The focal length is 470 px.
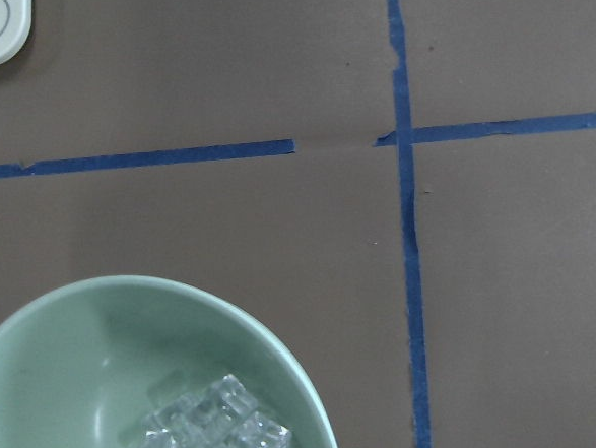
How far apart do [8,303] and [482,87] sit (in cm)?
35.4

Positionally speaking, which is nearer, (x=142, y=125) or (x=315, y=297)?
(x=315, y=297)

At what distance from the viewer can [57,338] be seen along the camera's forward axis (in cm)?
18.5

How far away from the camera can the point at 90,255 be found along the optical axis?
0.324 m

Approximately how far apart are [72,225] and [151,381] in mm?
175

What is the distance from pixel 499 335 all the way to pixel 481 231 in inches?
2.59

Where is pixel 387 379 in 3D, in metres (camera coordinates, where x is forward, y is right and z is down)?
(0.296, 0.056, 0.098)

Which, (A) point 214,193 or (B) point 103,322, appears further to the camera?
(A) point 214,193

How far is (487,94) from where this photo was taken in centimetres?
30.5

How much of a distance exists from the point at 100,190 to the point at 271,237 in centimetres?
12.6

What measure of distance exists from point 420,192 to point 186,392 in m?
0.189

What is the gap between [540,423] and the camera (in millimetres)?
284

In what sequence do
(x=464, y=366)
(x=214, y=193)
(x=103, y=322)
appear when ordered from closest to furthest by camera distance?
(x=103, y=322) → (x=464, y=366) → (x=214, y=193)

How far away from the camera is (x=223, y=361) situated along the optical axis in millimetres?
201

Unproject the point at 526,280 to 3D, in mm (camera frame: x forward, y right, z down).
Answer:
(292, 142, 35)

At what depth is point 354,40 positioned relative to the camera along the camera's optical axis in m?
0.317

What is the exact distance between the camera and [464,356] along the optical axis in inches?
11.51

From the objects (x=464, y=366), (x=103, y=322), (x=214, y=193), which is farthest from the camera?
(x=214, y=193)

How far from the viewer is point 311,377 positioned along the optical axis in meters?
0.301

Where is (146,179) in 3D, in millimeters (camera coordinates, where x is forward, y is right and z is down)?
(325, -105, -31)

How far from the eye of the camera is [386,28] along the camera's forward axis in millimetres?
316

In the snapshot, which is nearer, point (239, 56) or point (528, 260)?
point (528, 260)

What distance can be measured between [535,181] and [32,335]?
28.7cm
